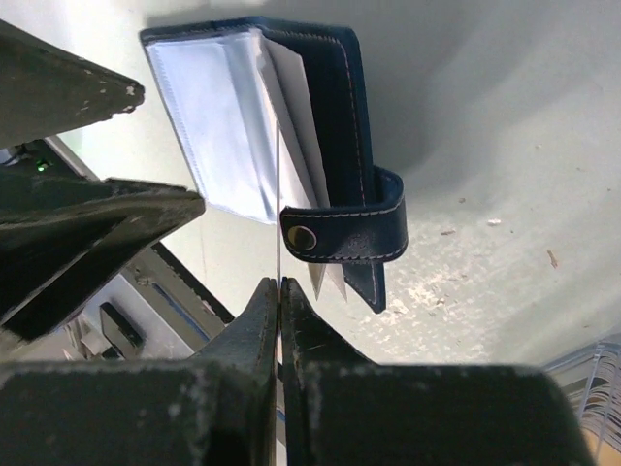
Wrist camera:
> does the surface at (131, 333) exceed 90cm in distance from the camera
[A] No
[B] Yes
A
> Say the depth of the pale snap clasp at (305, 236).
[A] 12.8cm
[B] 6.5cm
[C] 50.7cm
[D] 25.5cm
A
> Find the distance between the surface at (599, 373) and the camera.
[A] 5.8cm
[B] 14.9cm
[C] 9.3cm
B
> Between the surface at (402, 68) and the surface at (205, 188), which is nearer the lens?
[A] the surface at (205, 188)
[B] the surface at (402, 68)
B
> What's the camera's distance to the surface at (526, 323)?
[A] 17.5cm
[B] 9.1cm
A
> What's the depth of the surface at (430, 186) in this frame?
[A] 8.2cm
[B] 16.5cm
B
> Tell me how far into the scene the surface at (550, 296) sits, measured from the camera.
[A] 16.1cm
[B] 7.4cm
A
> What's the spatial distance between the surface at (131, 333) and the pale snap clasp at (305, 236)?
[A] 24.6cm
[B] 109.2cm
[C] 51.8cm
C
